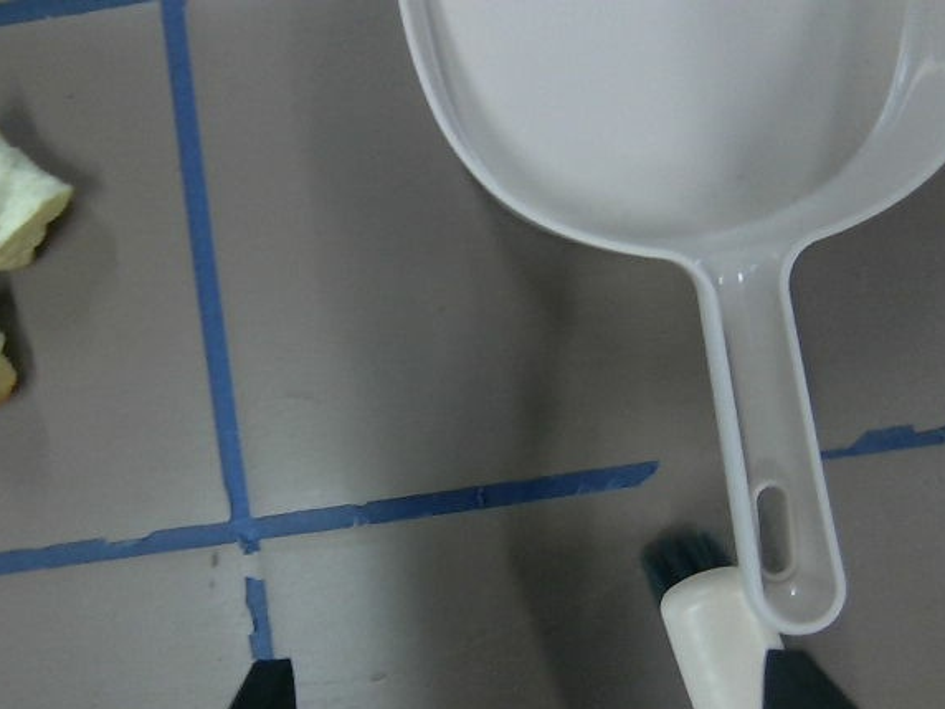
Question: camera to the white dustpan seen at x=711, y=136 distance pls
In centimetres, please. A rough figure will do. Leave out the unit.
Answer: 33

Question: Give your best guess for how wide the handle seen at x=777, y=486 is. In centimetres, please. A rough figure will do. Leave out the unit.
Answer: 3

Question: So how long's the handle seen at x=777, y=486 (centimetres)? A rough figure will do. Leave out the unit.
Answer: 13

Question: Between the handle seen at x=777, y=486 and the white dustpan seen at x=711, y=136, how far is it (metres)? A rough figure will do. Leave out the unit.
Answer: 0.16

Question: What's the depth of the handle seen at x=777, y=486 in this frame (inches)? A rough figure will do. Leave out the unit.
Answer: 10

